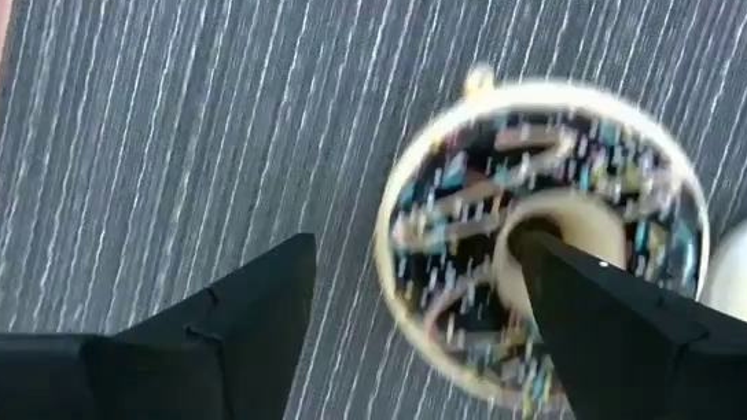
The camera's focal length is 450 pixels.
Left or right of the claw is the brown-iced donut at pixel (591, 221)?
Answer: right
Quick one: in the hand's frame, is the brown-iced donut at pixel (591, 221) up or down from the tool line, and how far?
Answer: 11mm up
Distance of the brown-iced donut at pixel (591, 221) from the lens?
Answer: 103mm
